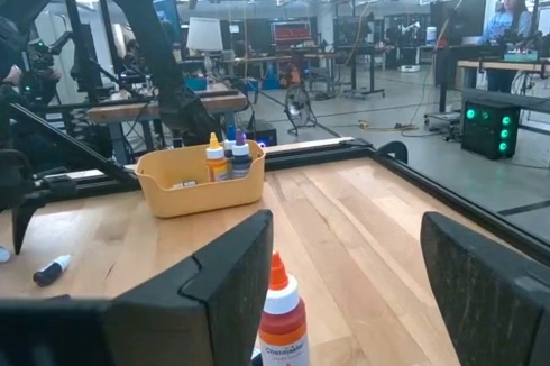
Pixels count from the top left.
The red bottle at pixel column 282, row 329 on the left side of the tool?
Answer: yes
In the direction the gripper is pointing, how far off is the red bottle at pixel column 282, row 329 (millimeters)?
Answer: about 93 mm
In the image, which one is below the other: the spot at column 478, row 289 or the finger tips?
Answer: the spot at column 478, row 289
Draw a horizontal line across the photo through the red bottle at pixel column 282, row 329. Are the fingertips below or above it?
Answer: above
